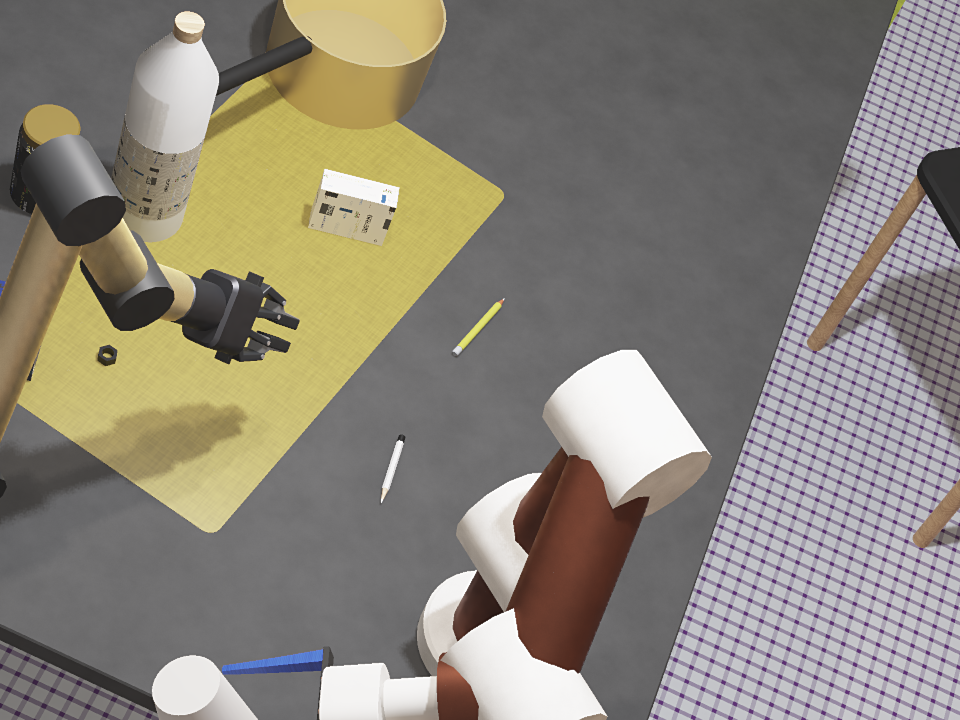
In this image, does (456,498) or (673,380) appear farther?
(673,380)

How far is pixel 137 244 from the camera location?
2052 millimetres

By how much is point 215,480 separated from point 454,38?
29.63 inches

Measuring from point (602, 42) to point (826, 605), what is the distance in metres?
0.98

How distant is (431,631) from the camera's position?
225.5 cm

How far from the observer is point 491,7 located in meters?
2.85

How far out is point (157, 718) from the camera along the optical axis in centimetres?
294.0

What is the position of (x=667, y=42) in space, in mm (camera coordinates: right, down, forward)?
(245, -415, 2905)

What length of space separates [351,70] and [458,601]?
26.28 inches

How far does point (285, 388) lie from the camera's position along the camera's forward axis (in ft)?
7.95

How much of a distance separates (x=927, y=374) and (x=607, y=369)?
1.78 meters

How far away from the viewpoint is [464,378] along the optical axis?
8.192 ft

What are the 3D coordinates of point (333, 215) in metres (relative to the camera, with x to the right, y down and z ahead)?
(-0.167, -0.165, 2.539)

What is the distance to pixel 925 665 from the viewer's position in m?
3.33

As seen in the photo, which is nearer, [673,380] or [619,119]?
[673,380]

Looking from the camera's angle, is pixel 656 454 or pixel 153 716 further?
pixel 153 716

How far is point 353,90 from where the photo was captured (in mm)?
2608
